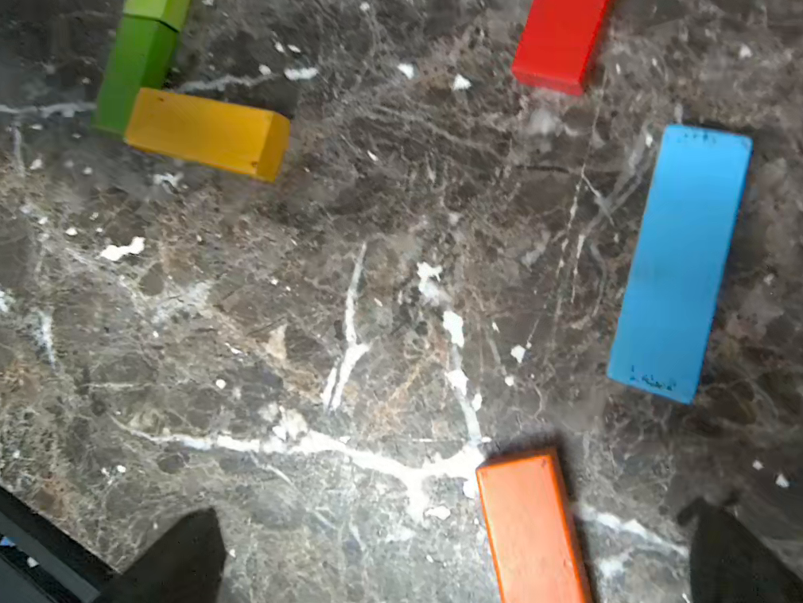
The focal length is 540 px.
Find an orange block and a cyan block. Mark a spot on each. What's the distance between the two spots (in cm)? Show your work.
Orange block: at (541, 574), depth ≈ 18.5 cm
Cyan block: at (704, 157), depth ≈ 18.6 cm
Offset in the image plane ≈ 14.6 cm
Depth offset = 18.6 - 18.5 = 0.1 cm
Total distance = sqrt(offset in the image plane^2 + depth offset^2) = sqrt(14.6^2 + 0.1^2) = 14.6 cm
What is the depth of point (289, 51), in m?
0.272
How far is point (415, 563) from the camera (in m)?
0.214
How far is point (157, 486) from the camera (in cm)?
26.1
